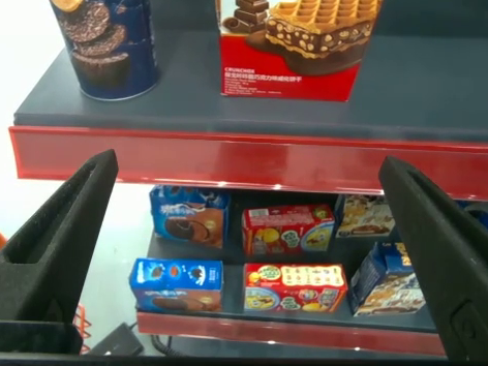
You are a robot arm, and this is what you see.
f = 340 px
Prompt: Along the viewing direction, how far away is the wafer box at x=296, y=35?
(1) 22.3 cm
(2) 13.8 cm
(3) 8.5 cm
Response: (1)

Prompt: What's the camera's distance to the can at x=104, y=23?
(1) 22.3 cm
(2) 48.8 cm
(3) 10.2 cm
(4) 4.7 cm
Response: (1)

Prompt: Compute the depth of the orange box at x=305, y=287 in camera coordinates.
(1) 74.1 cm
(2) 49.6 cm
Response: (2)

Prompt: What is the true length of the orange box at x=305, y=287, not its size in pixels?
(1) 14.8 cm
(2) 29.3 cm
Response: (1)

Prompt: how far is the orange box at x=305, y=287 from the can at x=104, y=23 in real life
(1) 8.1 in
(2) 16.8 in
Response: (2)

